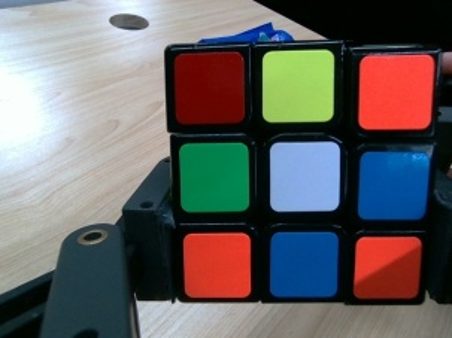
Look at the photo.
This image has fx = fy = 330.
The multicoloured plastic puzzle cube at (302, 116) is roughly 6 cm across.
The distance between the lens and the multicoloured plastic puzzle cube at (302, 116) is 7 cm.
